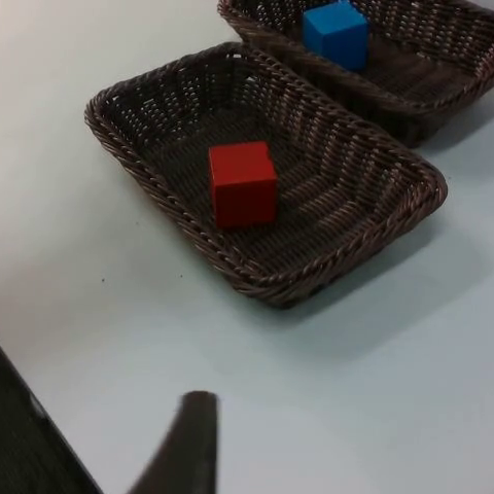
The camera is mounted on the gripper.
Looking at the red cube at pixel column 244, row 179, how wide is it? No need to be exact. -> Best guess: 5 cm.
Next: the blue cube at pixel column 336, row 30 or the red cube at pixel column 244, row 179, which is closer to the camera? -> The red cube, it seems.
